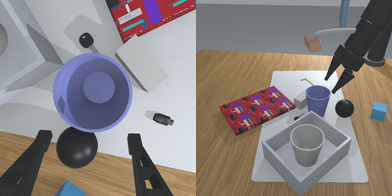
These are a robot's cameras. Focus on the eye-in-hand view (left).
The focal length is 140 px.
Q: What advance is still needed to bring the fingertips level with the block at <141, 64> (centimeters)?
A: 9 cm
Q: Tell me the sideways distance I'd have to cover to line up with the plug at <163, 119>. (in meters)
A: Right 0.10 m
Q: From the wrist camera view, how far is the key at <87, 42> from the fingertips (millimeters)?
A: 136 mm
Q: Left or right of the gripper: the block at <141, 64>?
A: Right
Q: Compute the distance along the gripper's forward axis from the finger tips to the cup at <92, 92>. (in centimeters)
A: 9 cm
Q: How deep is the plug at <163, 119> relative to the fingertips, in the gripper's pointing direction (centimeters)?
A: 7 cm
